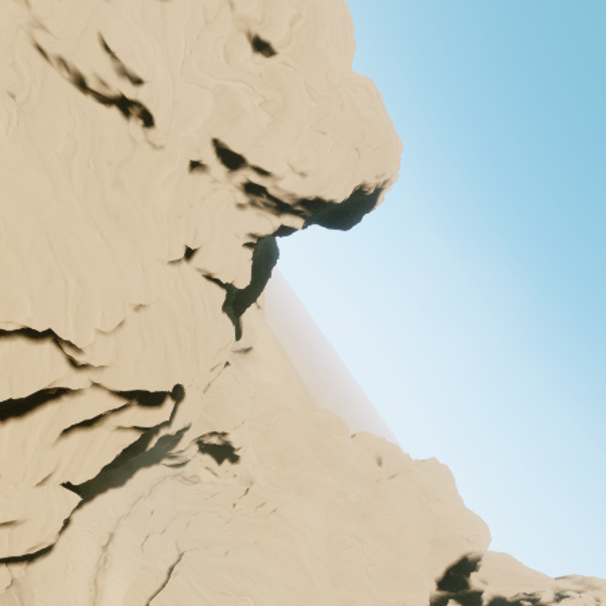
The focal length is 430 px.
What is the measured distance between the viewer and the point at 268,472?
3035 inches

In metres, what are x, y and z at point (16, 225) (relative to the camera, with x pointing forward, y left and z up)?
(25.09, 14.97, 3.97)

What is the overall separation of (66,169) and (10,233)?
6623 millimetres

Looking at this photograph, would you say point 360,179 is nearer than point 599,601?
Yes

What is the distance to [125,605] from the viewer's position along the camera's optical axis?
115 feet

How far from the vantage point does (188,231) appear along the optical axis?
3383cm

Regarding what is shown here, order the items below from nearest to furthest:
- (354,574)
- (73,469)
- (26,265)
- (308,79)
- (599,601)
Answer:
(26,265) < (73,469) < (308,79) < (599,601) < (354,574)

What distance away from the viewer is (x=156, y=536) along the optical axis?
140 ft

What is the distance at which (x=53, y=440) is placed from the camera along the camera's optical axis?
2848 centimetres

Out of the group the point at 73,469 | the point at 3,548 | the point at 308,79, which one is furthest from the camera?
the point at 308,79

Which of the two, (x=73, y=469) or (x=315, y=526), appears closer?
(x=73, y=469)

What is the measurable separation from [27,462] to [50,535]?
6.30 metres

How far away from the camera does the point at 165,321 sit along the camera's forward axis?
1244 inches

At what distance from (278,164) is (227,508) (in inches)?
1519

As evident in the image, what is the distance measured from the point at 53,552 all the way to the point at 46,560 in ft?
2.67

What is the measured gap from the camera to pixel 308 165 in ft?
116

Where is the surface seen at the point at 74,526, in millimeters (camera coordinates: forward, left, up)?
(37858, 19429, -19335)

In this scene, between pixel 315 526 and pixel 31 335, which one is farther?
pixel 315 526

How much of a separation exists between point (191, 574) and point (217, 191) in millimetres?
33521

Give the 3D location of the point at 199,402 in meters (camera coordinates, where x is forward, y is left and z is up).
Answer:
(46.59, 10.79, -10.78)

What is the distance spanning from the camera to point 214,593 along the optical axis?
1493 inches

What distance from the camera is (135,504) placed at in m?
45.7

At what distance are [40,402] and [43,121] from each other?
55.7 feet
